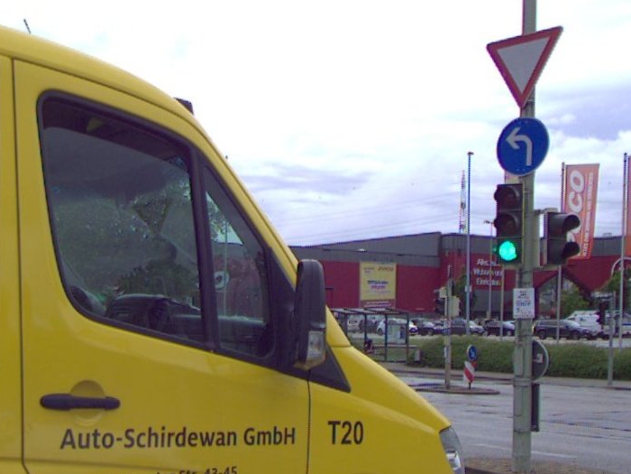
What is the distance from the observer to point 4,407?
2.25 meters

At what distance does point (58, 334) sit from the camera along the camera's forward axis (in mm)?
2417

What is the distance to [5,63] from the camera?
243cm

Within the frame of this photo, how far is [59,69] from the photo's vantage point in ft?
8.41

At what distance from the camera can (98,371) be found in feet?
8.09

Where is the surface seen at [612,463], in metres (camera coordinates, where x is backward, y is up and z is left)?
(-11.44, -2.69, -3.59)

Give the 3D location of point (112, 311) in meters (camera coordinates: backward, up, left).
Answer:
(-2.46, -0.20, 0.58)

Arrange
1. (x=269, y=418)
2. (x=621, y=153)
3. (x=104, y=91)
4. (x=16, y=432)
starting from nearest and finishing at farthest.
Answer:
(x=16, y=432) → (x=104, y=91) → (x=269, y=418) → (x=621, y=153)

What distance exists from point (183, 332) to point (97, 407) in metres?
0.39

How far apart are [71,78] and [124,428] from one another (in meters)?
0.99

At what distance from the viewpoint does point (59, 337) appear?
241cm

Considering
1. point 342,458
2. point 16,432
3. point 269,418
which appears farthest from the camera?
point 342,458

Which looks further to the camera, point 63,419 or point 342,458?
point 342,458

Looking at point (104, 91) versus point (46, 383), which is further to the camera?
point (104, 91)

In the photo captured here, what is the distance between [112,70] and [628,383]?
3520 centimetres

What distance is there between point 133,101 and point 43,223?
1.68 ft

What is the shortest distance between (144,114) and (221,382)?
842 mm

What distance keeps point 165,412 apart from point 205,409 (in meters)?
0.15

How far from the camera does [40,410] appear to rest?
2340mm

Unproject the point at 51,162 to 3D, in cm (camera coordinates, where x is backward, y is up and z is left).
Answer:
(-250, 21, 76)

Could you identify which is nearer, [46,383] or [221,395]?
[46,383]

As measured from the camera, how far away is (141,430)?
257 centimetres

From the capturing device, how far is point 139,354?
2.59 m
